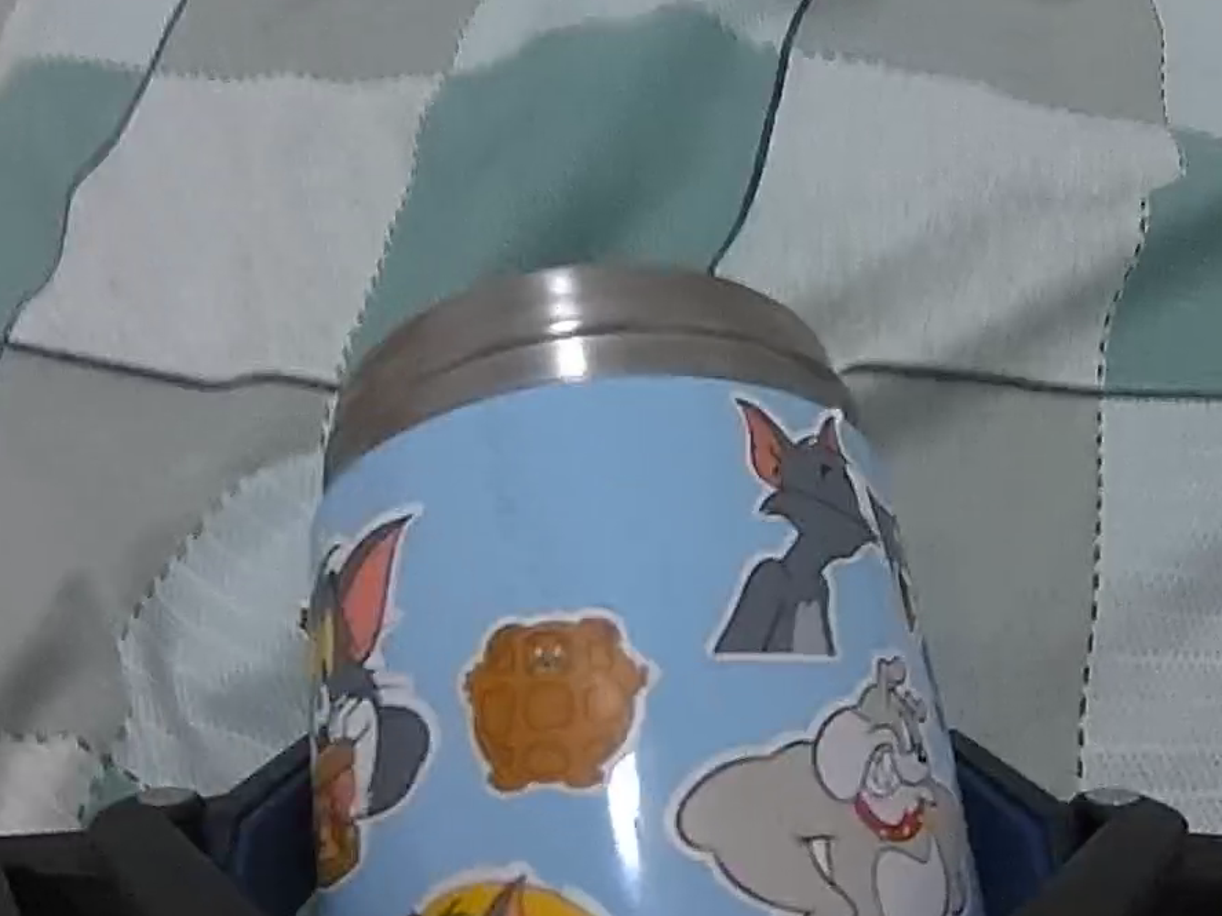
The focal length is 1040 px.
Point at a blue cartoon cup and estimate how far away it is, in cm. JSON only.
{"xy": [637, 762], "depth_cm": 8.9}
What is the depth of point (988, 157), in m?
0.21
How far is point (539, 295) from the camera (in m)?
0.12
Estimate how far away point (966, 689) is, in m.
0.17
